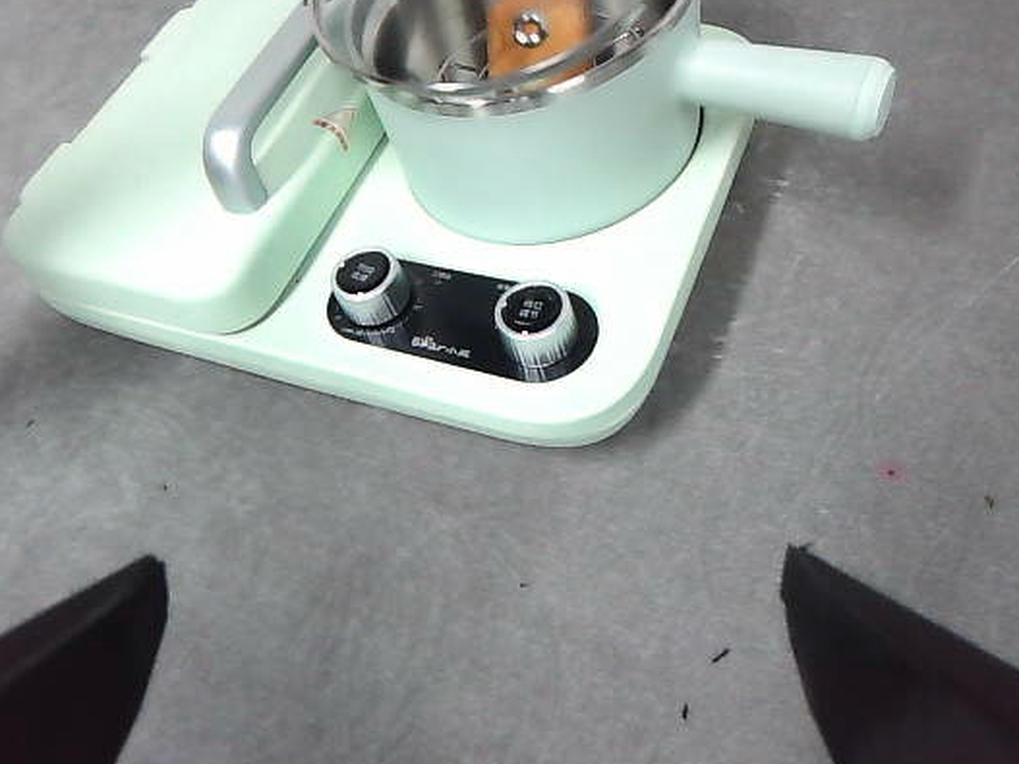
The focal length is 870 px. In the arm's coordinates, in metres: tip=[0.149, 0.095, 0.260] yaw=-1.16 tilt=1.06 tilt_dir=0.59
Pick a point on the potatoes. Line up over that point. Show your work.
Potatoes: at (540, 26)
Going straight down, the gripper lands: below the picture
Error right in the picture ≈ 0.001 m
Error up in the picture ≈ 0.283 m
Picture right, in the arm's axes = (cos(yaw), sin(yaw)) = (cos(-1.16), sin(-1.16)) = (0.399, -0.917)
Picture up, in the arm's axes = (-sin(yaw), cos(yaw)) = (0.917, 0.399)
Move = error right × picture right + error up × picture up = 0.001 × (0.399, -0.917) + 0.283 × (0.917, 0.399) = (0.260, 0.112) m
Goal = tip + move = (0.149, 0.095) + (0.260, 0.112) = (0.409, 0.207) m
Length of the move = √(0.260² + 0.112²) = 0.283 m
Lined up already (within 0.02 m)? 0.283 ≥ 0.02, so no
